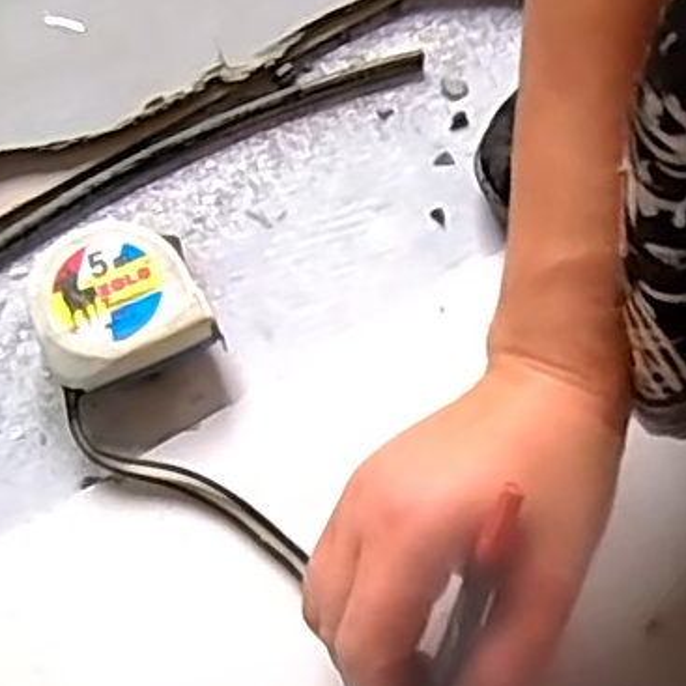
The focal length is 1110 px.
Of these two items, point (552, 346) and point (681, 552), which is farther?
point (681, 552)

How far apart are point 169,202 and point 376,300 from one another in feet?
0.349

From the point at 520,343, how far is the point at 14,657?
22.5cm

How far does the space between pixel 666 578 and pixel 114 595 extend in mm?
212

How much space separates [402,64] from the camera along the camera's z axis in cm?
53.8

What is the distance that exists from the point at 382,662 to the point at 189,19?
1.094ft

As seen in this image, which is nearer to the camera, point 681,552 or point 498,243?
point 681,552

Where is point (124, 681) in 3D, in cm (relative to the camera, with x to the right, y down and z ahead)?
(-8.2, 12.8, 41.5)

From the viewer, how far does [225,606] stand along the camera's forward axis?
426 millimetres

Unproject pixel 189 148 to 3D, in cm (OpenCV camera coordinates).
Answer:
(-7.2, -9.1, 51.8)

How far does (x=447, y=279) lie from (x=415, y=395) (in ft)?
0.188

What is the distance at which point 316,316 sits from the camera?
0.490 m

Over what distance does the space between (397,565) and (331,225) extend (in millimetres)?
218

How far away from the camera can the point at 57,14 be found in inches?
21.05

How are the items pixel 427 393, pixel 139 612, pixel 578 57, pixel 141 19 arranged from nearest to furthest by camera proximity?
pixel 578 57 < pixel 139 612 < pixel 427 393 < pixel 141 19

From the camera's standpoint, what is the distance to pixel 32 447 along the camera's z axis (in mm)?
458

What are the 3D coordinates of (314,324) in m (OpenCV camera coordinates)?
(-0.012, -0.008, 0.488)

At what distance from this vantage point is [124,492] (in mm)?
445

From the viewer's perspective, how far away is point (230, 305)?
0.488m

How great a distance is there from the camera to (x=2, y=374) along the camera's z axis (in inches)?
18.51

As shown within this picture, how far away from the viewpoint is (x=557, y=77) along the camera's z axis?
35.8cm

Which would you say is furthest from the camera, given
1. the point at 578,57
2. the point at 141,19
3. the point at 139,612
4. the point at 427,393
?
the point at 141,19

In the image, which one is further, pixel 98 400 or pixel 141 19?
pixel 141 19
